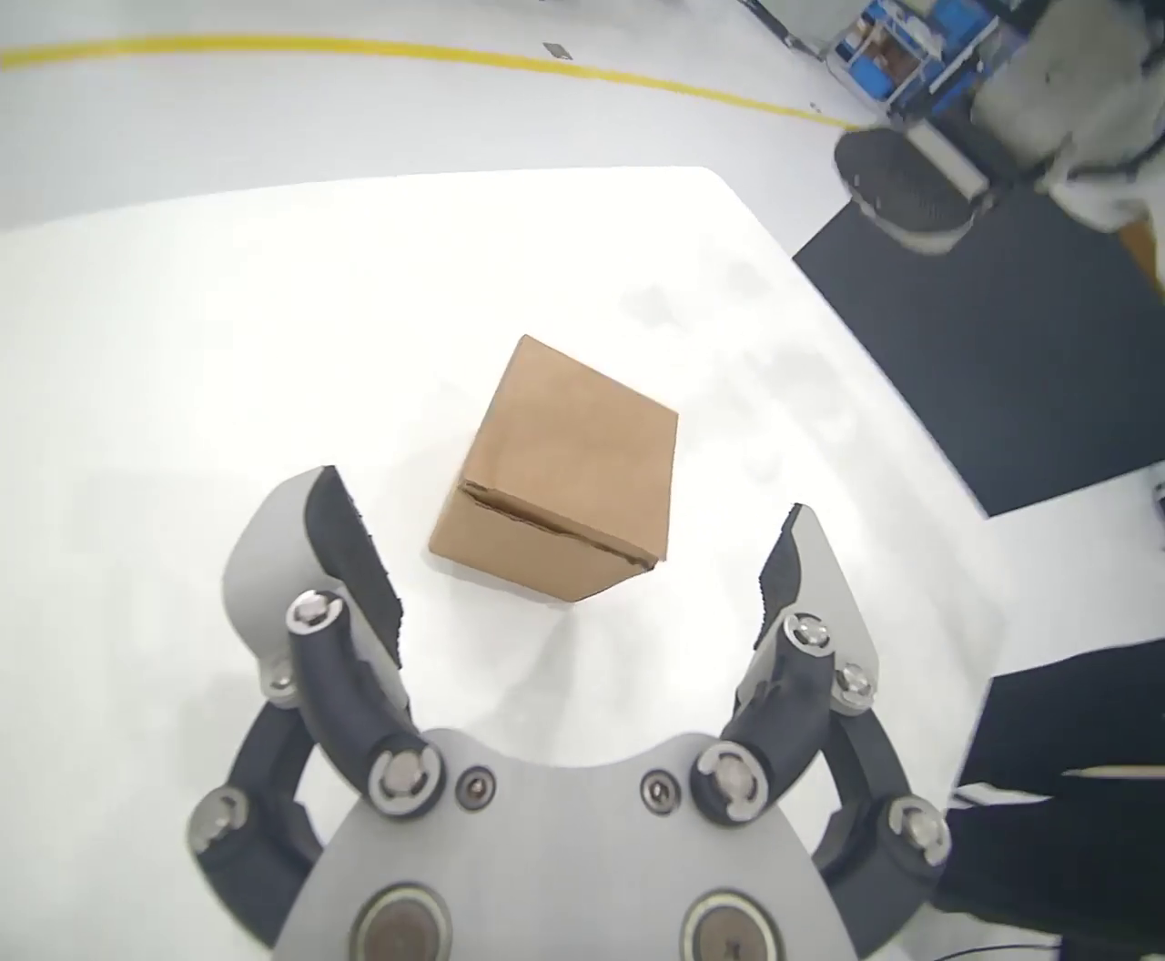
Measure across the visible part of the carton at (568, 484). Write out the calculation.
Actual span ≈ 8.0 cm
Edges: (473, 441), (668, 529)
Apparent span = √((668 − 473)² + (529 − 441)²) = 214 px
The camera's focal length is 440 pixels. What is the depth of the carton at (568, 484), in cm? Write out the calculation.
Depth = focal length × actual span ÷ apparent span = 440 × 8.0 ÷ 214 = 16.4 cm
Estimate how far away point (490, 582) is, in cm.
22.4
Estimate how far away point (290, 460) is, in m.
0.208
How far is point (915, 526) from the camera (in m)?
0.398
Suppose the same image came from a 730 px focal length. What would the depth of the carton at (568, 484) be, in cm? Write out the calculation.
Depth = focal length × actual span ÷ apparent span = 730 × 8.0 ÷ 214 = 27.3 cm
